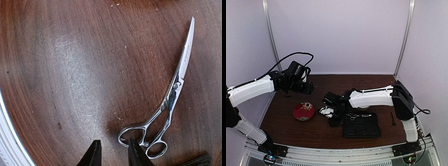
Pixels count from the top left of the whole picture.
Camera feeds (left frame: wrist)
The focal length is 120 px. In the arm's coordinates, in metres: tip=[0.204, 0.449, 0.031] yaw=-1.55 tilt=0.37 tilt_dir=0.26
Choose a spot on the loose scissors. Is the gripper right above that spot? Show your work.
Loose scissors: pixel (170, 100)
Going straight down, the gripper lands at: (116, 136)
Gap right in the image ≈ 0.052 m
Gap up in the image ≈ 0.037 m
Image right, in the arm's axes = (cos(yaw), sin(yaw)) = (cos(-1.55), sin(-1.55)) = (0.021, -1.000)
Image up, in the arm's axes = (-sin(yaw), cos(yaw)) = (1.000, 0.021)
Move = gap right * image right + gap up * image up = 0.052 * (0.021, -1.000) + 0.037 * (1.000, 0.021) = (0.038, -0.051) m
Target = tip + move = (0.204, 0.449) + (0.038, -0.051) = (0.242, 0.398) m
Length of the move = sqrt(0.038^2 + (-0.051)^2) = 0.064 m
Lined up (within 0.02 m)? 0.064 >= 0.02, so no
